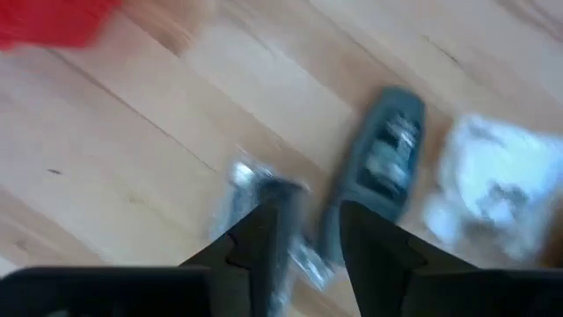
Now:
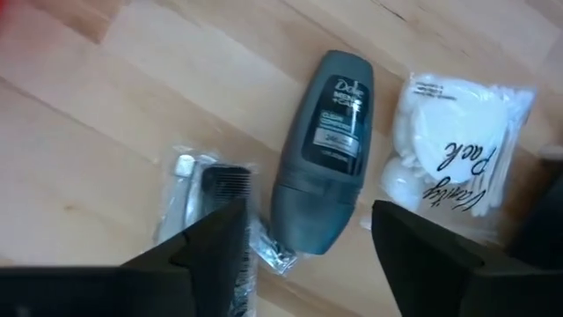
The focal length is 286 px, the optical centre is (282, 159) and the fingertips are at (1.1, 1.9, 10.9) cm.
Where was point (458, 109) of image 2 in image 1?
[504, 153]
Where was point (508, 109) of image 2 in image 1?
[554, 158]
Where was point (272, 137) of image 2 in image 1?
[324, 159]
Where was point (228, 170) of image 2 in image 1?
[281, 185]
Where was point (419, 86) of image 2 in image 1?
[467, 129]
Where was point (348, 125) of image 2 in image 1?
[398, 156]
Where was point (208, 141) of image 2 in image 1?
[266, 156]
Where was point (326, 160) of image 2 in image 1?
[375, 186]
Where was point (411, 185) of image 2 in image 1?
[450, 217]
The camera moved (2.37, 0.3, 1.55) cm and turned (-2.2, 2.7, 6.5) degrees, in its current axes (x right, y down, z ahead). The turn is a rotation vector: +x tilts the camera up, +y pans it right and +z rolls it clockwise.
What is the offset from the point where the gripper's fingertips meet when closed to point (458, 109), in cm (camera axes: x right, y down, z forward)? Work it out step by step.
Same point in image 1: (504, 153)
Lens distortion: small
Corrected for the turn = (504, 153) rotated by (2.2, -2.7, -6.5) degrees = (481, 119)
Parallax in x = 481 - 458 = 23 px
Pixels from centre = 481 - 282 = 199 px
Depth = (focal length * move right - pixels from centre * move ahead) / parallax = (286 * 2.37 - 199 * 1.55) / 23 = (677.82 - 308.45) / 23 = 369.37 / 23 = 16.1 cm
Right of the camera = (x - centre x) * depth / focal length = (458 - 282) * 16.1 / 286 = 9.9 cm
Down from the camera = (y - centre y) * depth / focal length = (109 - 159) * 16.1 / 286 = -2.8 cm
From the fingertips = (right, down, depth) - fingertips = (9.9, -2.8, 16.1) - (1.1, 1.9, 10.9) = (8.8, -4.7, 5.2) cm
If I closed now, would that point be between the fingertips? no
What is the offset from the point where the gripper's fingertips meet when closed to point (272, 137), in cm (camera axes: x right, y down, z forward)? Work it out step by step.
Same point in image 1: (324, 159)
Lens distortion: small
Corrected for the turn = (324, 159) rotated by (2.2, -2.7, -6.5) degrees = (309, 144)
Parallax in x = 309 - 272 = 37 px
Pixels from centre = 309 - 282 = 27 px
Depth = (focal length * move right - pixels from centre * move ahead) / parallax = (286 * 2.37 - 27 * 1.55) / 37 = (677.82 - 41.85) / 37 = 635.97 / 37 = 17.2 cm
Right of the camera = (x - centre x) * depth / focal length = (272 - 282) * 17.2 / 286 = -0.6 cm
Down from the camera = (y - centre y) * depth / focal length = (137 - 159) * 17.2 / 286 = -1.3 cm
From the fingertips = (right, down, depth) - fingertips = (-0.6, -1.3, 17.2) - (1.1, 1.9, 10.9) = (-1.7, -3.2, 6.3) cm
If I closed now, would that point be between the fingertips? no
